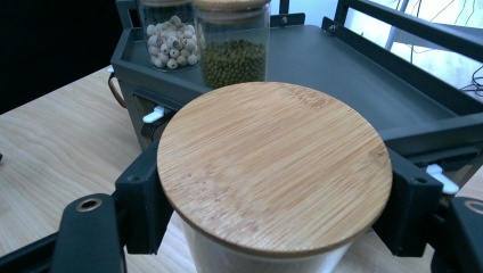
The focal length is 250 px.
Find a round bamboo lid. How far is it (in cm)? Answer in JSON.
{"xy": [273, 165], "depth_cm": 7.1}
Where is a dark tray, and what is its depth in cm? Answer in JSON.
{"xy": [342, 68], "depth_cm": 28.1}
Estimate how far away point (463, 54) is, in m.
0.199
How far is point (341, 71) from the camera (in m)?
0.278
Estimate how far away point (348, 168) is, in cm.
7.0
